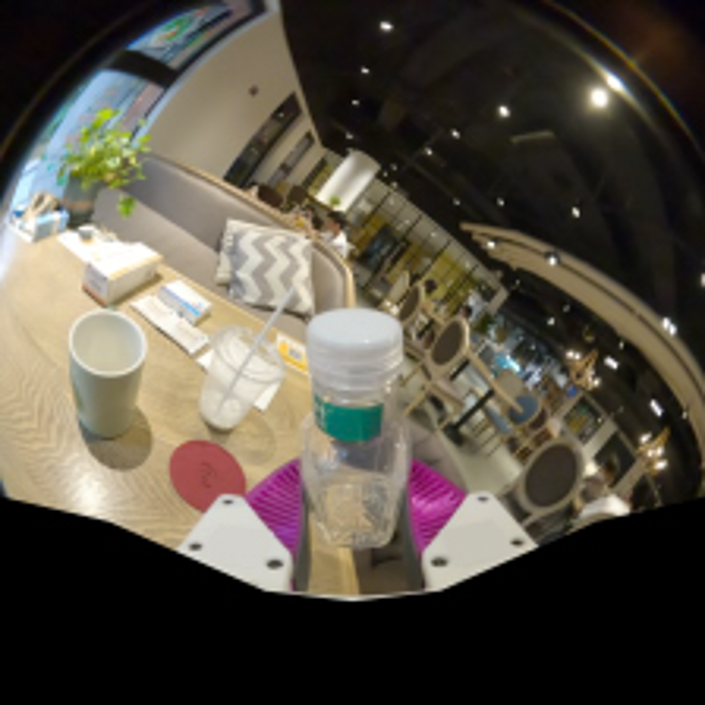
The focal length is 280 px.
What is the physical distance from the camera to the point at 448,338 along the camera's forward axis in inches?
91.23

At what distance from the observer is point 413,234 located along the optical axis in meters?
5.889

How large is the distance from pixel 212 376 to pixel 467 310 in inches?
181.96

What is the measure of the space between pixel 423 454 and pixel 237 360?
2.113ft

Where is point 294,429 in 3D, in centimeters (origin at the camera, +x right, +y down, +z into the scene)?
(-8.7, 11.5, 39.0)

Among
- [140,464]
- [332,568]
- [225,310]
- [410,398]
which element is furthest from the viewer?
[410,398]

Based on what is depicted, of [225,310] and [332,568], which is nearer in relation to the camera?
[332,568]

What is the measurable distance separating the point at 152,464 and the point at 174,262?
3.380 feet

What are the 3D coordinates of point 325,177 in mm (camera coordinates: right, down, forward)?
(-628, -4006, 5417)

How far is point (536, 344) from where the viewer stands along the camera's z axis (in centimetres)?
560.9

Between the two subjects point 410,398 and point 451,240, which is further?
point 451,240

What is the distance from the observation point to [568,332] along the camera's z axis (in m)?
4.649

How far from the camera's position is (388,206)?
561.0 centimetres

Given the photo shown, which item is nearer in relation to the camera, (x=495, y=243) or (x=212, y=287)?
(x=212, y=287)

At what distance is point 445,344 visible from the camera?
233.3 centimetres

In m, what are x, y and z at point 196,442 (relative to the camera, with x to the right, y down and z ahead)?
(-0.175, 0.101, 0.260)

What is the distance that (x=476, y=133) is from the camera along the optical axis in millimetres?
2230

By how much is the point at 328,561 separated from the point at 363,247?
6.296 meters

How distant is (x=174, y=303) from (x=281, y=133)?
15.076 ft

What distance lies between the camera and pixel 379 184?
5.386 metres

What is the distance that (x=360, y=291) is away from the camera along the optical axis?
5752mm

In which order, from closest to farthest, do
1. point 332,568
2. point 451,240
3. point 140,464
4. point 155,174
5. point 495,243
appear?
point 140,464
point 332,568
point 155,174
point 495,243
point 451,240

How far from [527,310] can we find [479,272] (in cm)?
151.7
